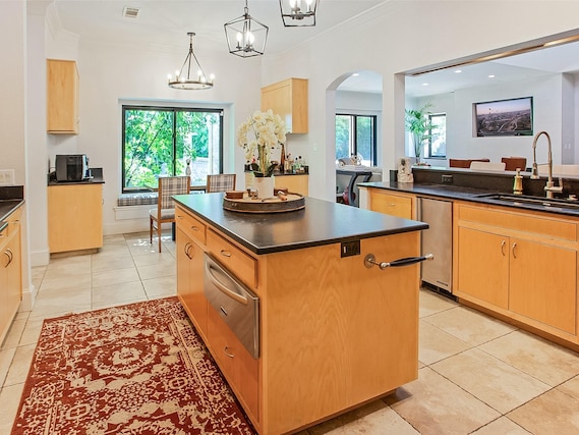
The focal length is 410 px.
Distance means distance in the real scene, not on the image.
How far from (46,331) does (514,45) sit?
4285 millimetres

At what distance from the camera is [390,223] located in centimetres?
208

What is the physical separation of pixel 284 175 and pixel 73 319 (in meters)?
3.79

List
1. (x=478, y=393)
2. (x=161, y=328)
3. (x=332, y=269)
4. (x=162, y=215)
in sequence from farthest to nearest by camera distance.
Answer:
(x=162, y=215) > (x=161, y=328) > (x=478, y=393) > (x=332, y=269)

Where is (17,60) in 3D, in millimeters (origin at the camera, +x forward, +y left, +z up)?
(3033, 2074, 1196)

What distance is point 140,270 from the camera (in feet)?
14.6

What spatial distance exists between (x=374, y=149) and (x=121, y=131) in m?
7.03

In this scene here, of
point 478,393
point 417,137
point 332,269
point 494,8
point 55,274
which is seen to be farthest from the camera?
point 417,137

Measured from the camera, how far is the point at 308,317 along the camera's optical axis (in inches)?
68.9

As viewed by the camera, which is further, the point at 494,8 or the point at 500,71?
the point at 500,71

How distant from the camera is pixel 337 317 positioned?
1.83 m

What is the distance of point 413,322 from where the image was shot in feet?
6.82

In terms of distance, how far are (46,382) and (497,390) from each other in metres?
2.47

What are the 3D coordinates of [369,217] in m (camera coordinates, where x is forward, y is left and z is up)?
(2.26, -0.44, 0.00)

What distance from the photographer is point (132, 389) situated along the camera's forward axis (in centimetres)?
217

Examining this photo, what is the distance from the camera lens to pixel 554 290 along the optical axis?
266cm

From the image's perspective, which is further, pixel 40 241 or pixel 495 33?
pixel 40 241

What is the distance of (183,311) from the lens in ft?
10.7

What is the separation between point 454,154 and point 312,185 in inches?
234

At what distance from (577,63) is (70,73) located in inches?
334

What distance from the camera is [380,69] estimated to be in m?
4.81

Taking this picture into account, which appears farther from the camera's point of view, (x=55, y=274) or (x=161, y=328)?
(x=55, y=274)

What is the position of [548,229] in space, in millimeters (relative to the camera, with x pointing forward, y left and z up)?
(2658, -1663, -78)
